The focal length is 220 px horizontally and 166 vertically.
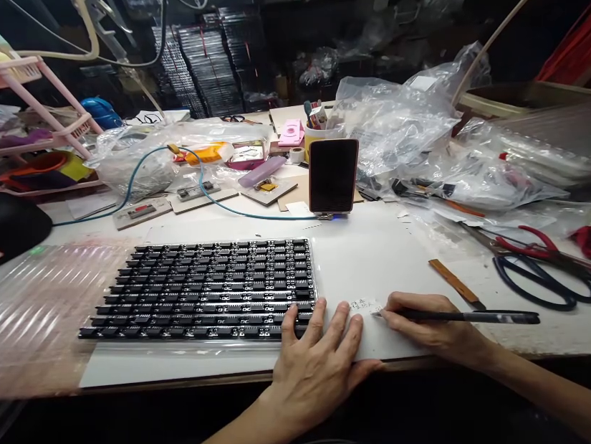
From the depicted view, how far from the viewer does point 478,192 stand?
417mm

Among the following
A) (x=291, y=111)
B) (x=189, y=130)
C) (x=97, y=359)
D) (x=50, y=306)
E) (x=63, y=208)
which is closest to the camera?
(x=97, y=359)

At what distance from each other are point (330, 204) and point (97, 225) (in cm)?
53.3

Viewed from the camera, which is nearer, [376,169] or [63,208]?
[376,169]

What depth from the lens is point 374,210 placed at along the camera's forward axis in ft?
1.53

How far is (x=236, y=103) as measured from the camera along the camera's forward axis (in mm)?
2347

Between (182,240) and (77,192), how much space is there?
0.47 m

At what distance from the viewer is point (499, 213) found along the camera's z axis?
437 mm

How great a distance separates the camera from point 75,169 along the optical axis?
0.53 m

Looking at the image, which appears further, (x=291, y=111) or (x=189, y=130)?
(x=291, y=111)

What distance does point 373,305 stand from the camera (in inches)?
12.04

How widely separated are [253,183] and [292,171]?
11.8cm

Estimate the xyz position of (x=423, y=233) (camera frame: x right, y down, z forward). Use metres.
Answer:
(0.222, 0.027, 0.411)

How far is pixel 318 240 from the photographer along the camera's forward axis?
15.76 inches

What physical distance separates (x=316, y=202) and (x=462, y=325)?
29.8 cm

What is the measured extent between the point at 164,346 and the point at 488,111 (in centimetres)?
87.0

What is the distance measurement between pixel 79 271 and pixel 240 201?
352mm

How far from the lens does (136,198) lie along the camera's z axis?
0.54 metres

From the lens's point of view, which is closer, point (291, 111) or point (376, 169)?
point (376, 169)

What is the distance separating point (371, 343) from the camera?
27.1 cm

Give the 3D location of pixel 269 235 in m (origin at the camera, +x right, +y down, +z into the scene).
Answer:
(-0.050, 0.035, 0.420)

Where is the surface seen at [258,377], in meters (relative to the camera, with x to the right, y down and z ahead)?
(-0.044, 0.243, 0.251)

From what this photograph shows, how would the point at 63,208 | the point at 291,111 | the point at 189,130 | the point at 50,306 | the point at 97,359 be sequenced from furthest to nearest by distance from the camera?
the point at 291,111
the point at 189,130
the point at 63,208
the point at 50,306
the point at 97,359
